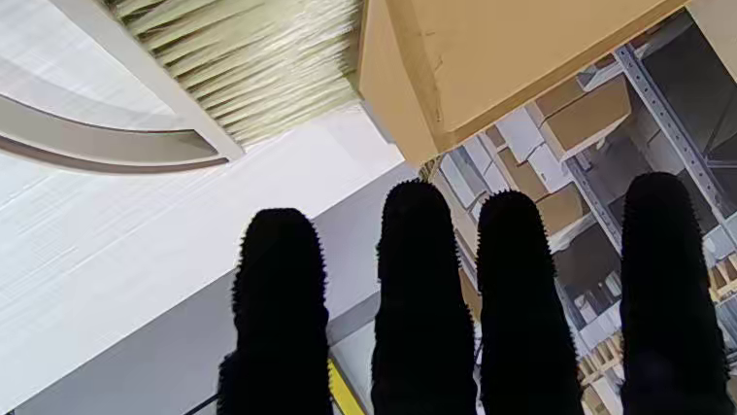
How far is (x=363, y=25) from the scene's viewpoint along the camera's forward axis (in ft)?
0.671

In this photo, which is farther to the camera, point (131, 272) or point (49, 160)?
point (131, 272)

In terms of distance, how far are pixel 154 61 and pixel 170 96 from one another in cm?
2.0

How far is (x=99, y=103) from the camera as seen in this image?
19.8 centimetres

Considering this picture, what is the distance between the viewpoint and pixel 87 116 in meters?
0.200

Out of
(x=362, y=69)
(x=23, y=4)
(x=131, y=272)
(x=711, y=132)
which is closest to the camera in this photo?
(x=23, y=4)

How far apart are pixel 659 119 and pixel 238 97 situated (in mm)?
469

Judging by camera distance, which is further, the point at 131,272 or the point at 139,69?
the point at 131,272

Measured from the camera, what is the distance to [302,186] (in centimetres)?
33.1

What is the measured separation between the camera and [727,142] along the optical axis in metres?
0.497

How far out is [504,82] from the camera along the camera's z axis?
33.1 centimetres

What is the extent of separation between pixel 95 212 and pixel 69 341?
142 mm

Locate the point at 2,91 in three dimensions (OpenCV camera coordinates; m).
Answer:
(-0.107, -0.034, 0.174)

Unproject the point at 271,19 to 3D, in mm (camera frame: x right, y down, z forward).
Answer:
(-32, -64, 188)

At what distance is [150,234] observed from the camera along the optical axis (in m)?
0.290

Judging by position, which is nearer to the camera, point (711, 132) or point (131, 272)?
point (131, 272)

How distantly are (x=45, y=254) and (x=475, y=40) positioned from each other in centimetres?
22.6

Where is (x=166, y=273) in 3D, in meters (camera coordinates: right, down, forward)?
(-0.118, 0.040, 0.337)

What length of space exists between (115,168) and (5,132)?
3.9cm

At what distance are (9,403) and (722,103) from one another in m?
0.653

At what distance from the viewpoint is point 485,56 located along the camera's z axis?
29.1 cm

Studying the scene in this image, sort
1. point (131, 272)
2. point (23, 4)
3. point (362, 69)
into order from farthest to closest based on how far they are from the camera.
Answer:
point (131, 272) → point (362, 69) → point (23, 4)

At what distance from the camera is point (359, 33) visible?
220mm
